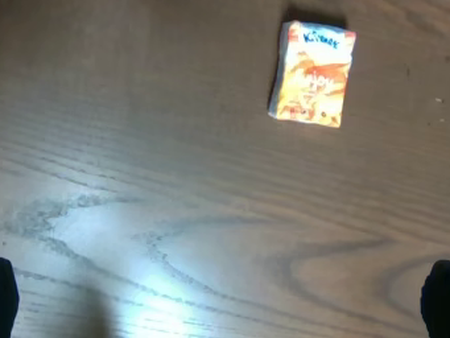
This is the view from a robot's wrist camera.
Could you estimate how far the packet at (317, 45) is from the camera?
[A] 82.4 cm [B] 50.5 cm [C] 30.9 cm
[C] 30.9 cm

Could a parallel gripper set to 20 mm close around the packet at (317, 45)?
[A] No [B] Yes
[A] No

